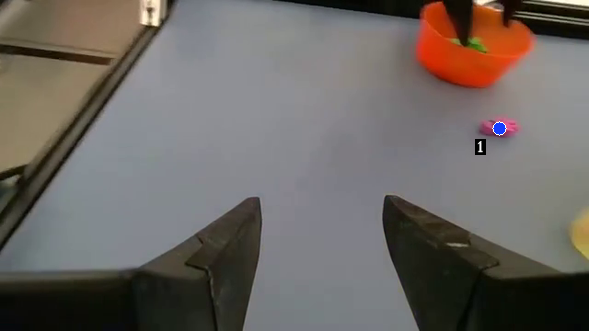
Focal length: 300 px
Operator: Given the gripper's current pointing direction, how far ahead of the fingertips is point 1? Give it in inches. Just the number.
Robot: 7
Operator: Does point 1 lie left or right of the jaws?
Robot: right
